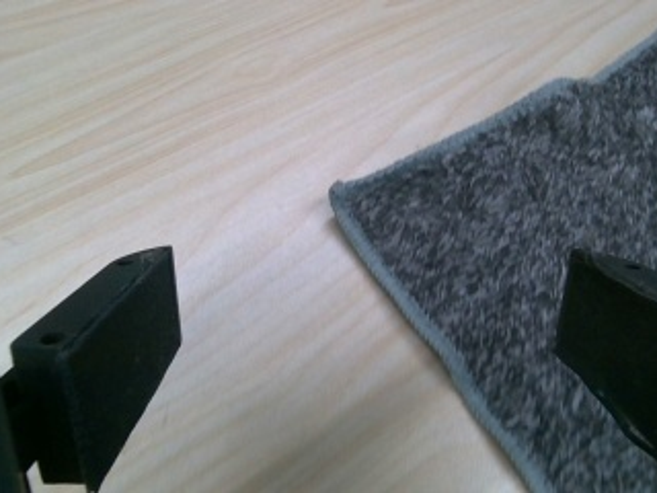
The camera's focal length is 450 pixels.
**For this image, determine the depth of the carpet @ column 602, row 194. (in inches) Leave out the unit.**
6.8

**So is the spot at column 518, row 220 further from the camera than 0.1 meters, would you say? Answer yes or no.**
Yes

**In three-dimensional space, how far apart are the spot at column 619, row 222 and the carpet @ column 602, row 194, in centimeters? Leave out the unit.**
1.3

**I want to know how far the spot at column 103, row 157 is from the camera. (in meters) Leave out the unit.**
0.169

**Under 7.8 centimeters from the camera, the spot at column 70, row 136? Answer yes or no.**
No

